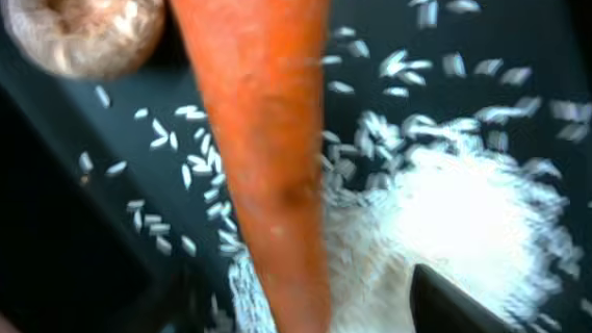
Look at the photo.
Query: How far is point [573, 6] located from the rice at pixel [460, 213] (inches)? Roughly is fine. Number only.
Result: 3
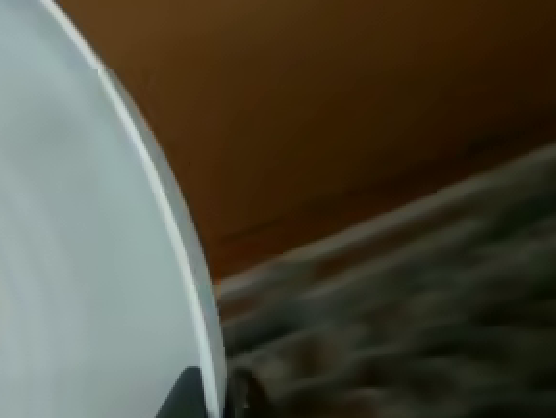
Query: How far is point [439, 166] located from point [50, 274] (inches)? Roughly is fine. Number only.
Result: 19
